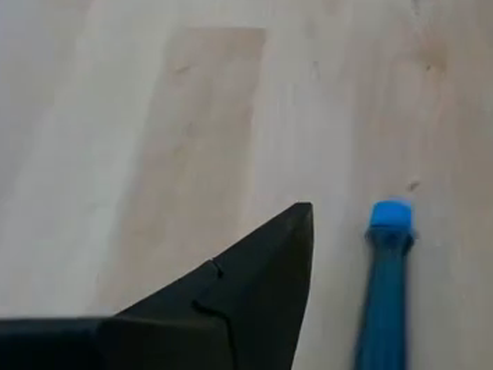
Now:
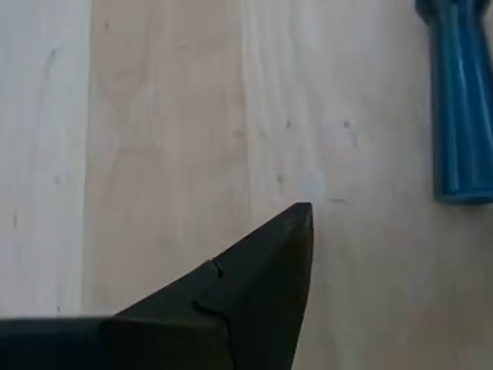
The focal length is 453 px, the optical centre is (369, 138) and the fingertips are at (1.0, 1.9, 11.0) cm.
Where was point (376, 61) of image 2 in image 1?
[330, 271]
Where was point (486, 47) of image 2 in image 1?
[404, 279]
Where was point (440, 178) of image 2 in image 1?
out of view
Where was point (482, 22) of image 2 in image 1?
[405, 260]
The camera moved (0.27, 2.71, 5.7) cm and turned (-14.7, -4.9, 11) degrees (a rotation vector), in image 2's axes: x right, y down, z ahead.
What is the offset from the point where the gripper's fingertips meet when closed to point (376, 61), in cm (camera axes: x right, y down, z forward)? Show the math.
In image 1: (330, 271)
Lens distortion: small
Corrected for the turn = (330, 271) rotated by (14.7, 4.9, -11) degrees = (384, 153)
Parallax in y = 153 - 61 = 92 px
Pixels from centre = 153 - 138 = 15 px
Depth = (focal length * move down - pixels from centre * move ahead) / parallax = (453 * 2.71 - 15 * 5.7) / 92 = (1227.63 - 85.5) / 92 = 1142.13 / 92 = 12.4 cm
Right of the camera = (x - centre x) * depth / focal length = (376 - 369) * 12.4 / 453 = 0.2 cm
Down from the camera = (y - centre y) * depth / focal length = (61 - 138) * 12.4 / 453 = -2.1 cm
Offset = (right, down, depth) - fingertips = (0.2, -2.1, 12.4) - (1.0, 1.9, 11.0) = (-0.8, -4.0, 1.4) cm
Would the fingertips close on that exact spot? no
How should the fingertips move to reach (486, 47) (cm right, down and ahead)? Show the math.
In image 1: (404, 279)
Lens distortion: small
Corrected for the turn = (404, 279) rotated by (14.7, 4.9, -11) degrees = (456, 148)
Parallax in y = 148 - 47 = 101 px
Pixels from centre = 148 - 138 = 10 px
Depth = (focal length * move down - pixels from centre * move ahead) / parallax = (453 * 2.71 - 10 * 5.7) / 101 = (1227.63 - 57) / 101 = 1170.63 / 101 = 11.6 cm
Right of the camera = (x - centre x) * depth / focal length = (486 - 369) * 11.6 / 453 = 3.0 cm
Down from the camera = (y - centre y) * depth / focal length = (47 - 138) * 11.6 / 453 = -2.3 cm
Offset = (right, down, depth) - fingertips = (3.0, -2.3, 11.6) - (1.0, 1.9, 11.0) = (2.0, -4.2, 0.6) cm
Would the fingertips close on that exact spot? no
